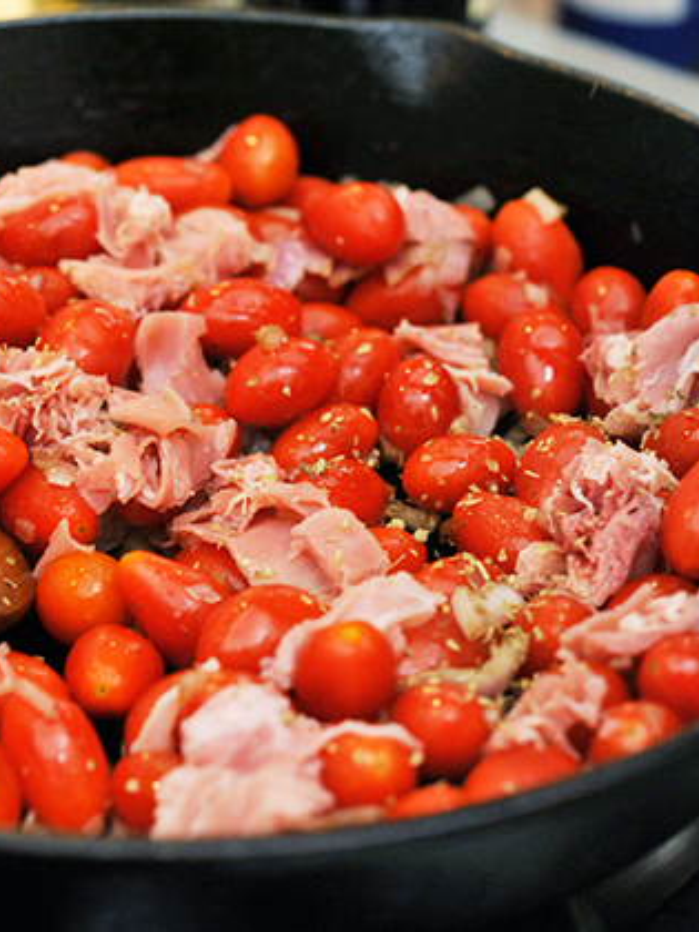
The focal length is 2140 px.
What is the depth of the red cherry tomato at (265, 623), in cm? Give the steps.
Opposite edges: (201, 662), (286, 585)
Real size ≈ 2.2 cm
Size in the image = √((286 - 201)² + (662 - 585)²) = 115 px
Depth = focal length · real size / size in the image = 2140 · 2.2 / 115 = 40.9 cm
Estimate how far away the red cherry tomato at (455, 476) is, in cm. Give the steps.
Opposite edges: (404, 490), (510, 448)
Real size ≈ 2.4 cm
Size in the image = √((510 - 404)² + (490 - 448)²) = 114 px
Depth = focal length · real size / size in the image = 2140 · 2.4 / 114 = 45.1 cm
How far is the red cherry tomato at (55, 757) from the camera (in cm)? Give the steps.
Opposite edges: (24, 681), (89, 833)
Real size ≈ 3.0 cm
Size in the image = √((89 - 24)² + (833 - 681)²) = 165 px
Depth = focal length · real size / size in the image = 2140 · 3.0 / 165 = 38.9 cm
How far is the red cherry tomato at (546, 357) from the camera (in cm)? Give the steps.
Opposite edges: (541, 309), (541, 420)
Real size ≈ 2.5 cm
Size in the image = 420 - 309 = 111 px
Depth = focal length · real size / size in the image = 2140 · 2.5 / 111 = 48.2 cm
